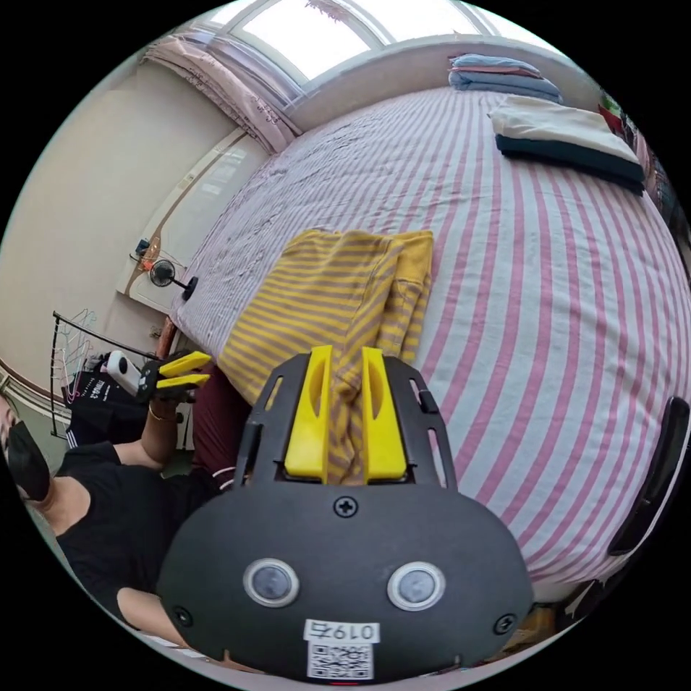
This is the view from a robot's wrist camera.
**Question:** Find the depth of point (396, 188). Round it.
**Answer:** ~44 cm

**Question:** is point (383, 227) closer than 20 cm to the camera
True or false?
**Answer:** false

**Question:** What's the depth to point (511, 315)? Round it.
**Answer:** ~22 cm

**Question:** Estimate the distance from the camera to point (469, 436). Round it.
**Answer:** ~20 cm

**Question:** Of the two, point (463, 304) and point (519, 323), which is closest to the camera?
**Answer:** point (519, 323)

